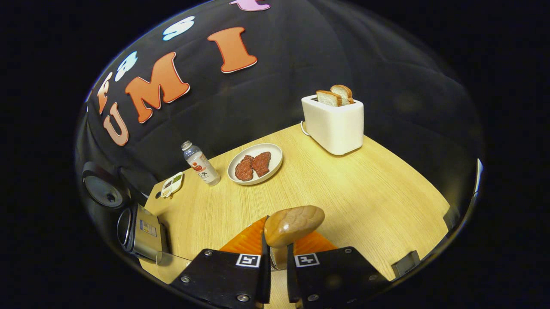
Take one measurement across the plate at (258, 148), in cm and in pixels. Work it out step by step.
True size: about 20.6 cm
Opposite edges: (229, 177), (282, 151)
Size in pixels = sqrt((282 - 229)^2 + (177 - 151)^2) = 59 px
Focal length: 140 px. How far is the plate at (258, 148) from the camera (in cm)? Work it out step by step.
Distance = focal length * true size / size in pixels = 140 * 20.6 / 59 = 48.9 cm
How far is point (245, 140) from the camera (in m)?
0.66
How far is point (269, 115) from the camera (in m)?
0.61
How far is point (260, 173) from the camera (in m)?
0.41
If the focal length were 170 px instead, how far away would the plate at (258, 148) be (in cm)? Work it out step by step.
Distance = focal length * true size / size in pixels = 170 * 20.6 / 59 = 59.4 cm
